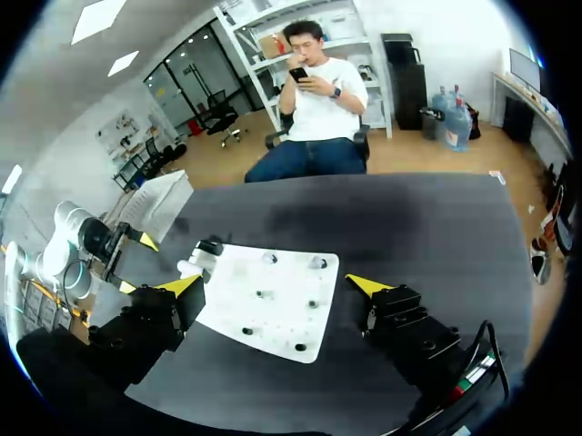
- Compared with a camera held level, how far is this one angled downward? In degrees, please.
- roughly 47 deg
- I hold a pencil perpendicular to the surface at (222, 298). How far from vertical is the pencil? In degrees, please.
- roughly 1 deg
